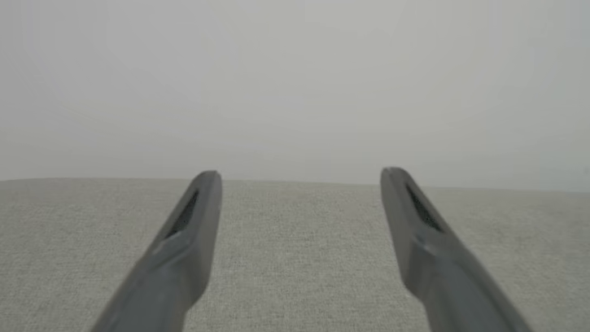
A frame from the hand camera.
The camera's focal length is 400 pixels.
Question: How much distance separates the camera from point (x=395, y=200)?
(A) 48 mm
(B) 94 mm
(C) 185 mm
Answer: B

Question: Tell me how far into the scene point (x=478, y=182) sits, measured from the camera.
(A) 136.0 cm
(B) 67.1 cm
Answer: B

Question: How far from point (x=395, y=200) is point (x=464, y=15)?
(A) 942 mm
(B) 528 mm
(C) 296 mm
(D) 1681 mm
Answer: B

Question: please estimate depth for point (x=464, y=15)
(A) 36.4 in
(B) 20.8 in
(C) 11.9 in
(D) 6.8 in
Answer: B

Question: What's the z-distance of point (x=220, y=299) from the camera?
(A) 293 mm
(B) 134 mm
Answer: A

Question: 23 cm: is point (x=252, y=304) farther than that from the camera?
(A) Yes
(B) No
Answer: A

